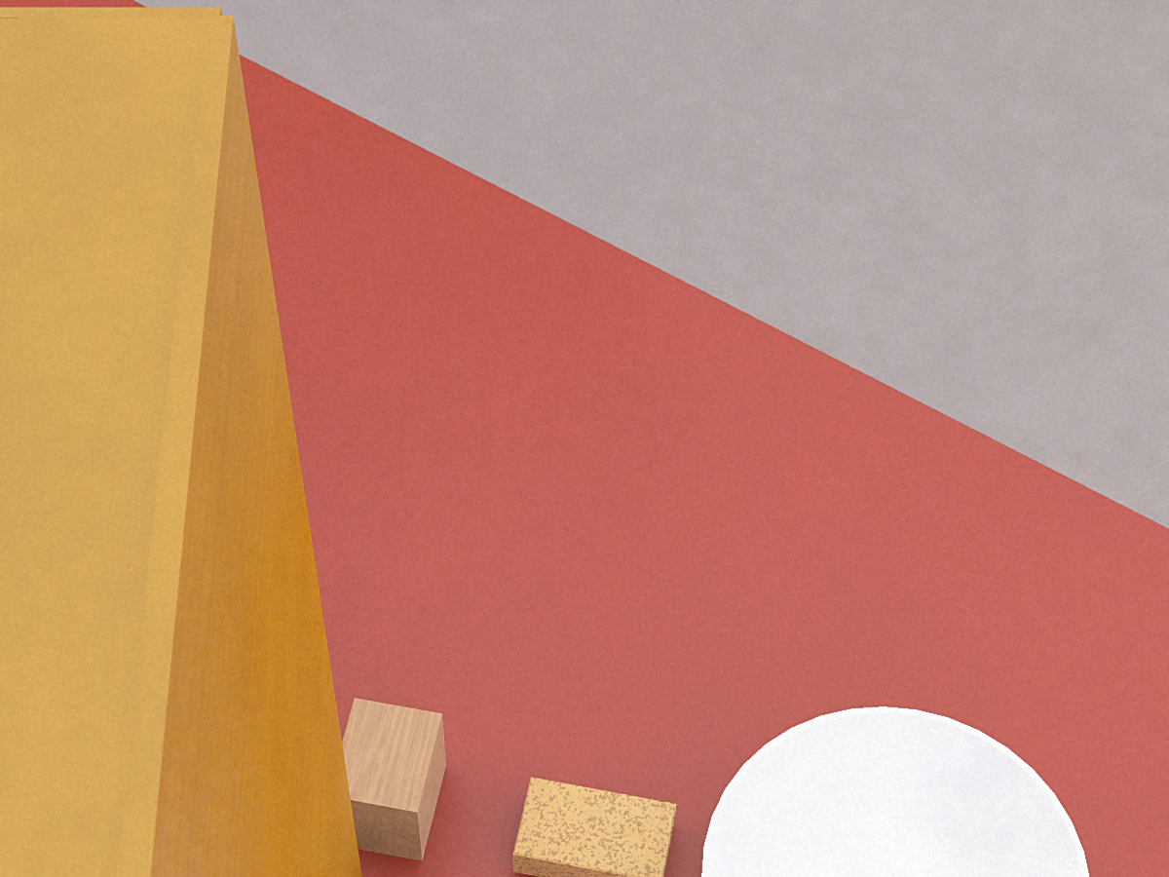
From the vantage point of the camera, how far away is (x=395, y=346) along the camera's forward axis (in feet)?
4.122

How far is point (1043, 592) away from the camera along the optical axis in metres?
1.176

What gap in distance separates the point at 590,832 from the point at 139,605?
1.921ft

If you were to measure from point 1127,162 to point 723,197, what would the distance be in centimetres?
38.8

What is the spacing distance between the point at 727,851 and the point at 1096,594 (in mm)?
251

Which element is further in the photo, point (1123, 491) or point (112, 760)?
point (1123, 491)

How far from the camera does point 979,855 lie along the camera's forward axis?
1081mm

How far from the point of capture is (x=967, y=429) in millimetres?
1232

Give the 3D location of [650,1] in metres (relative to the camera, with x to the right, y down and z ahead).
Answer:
(0.065, -0.434, 2.343)

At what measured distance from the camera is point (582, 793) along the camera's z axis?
108.7cm

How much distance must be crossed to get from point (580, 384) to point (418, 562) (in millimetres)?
137

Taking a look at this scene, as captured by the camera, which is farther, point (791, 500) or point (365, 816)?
point (791, 500)

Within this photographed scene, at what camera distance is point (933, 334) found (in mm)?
2114

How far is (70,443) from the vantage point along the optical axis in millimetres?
541

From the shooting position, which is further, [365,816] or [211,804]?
[365,816]

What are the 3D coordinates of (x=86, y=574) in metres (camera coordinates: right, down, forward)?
(-0.110, 0.030, 0.522)

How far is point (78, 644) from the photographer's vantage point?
512 mm
